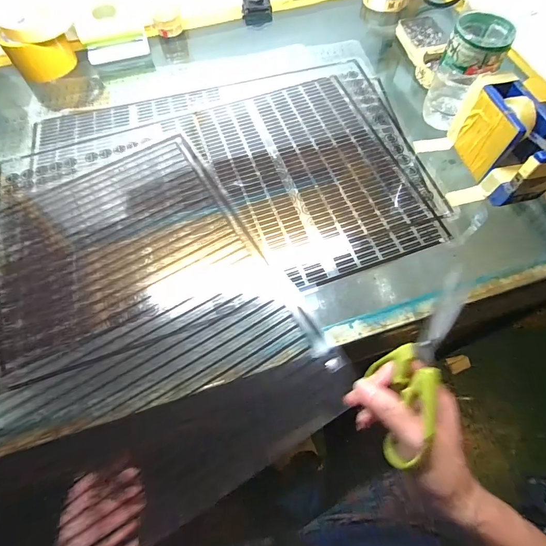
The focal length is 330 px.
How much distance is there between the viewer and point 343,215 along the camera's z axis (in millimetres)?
394

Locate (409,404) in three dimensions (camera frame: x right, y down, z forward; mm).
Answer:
(109, 105, 267)

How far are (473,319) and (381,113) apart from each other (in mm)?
419

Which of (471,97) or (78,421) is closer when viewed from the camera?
(78,421)

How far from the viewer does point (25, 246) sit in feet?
1.279

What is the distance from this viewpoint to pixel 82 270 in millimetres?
370

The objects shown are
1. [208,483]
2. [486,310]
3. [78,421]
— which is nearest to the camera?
[78,421]

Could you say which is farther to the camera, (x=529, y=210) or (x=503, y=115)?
(x=529, y=210)

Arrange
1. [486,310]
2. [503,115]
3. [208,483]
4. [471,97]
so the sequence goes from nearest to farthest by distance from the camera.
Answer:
[503,115]
[471,97]
[208,483]
[486,310]

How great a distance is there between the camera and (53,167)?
0.445 meters

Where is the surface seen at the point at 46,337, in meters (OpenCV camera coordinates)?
(-0.231, 0.066, 0.337)

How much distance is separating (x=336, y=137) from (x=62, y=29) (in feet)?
1.579

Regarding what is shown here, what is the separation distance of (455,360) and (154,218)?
1.095 meters

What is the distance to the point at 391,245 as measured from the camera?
0.375 meters

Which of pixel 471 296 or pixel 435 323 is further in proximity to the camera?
pixel 471 296

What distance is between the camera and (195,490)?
434mm

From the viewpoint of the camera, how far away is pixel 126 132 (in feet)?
1.542

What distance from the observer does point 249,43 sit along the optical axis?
0.649m

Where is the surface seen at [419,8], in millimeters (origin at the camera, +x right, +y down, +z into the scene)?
(271, -492, 608)

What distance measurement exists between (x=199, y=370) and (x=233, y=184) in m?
0.231

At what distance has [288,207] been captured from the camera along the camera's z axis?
40.2 cm

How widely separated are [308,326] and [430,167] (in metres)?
0.535

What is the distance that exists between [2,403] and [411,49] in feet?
2.313
